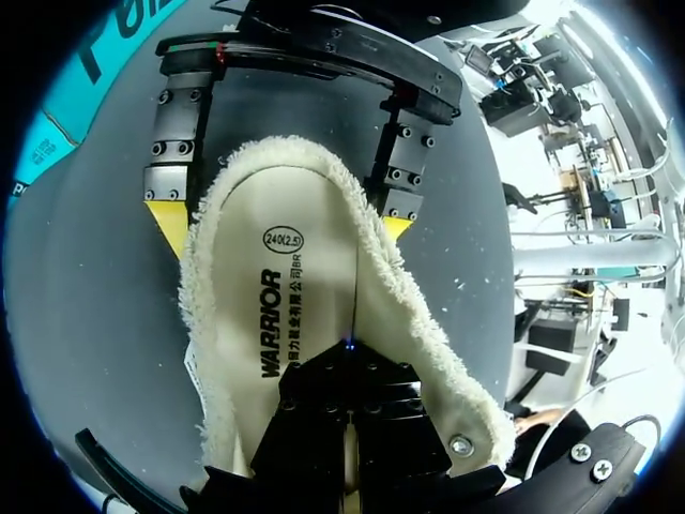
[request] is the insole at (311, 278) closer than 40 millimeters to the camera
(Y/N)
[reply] N
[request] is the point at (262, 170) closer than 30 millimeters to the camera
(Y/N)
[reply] N
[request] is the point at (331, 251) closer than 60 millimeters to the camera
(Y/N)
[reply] N
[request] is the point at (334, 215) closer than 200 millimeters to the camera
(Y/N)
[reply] Y
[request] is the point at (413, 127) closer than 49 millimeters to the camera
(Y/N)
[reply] N
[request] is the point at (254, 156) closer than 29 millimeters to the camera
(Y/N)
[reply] N
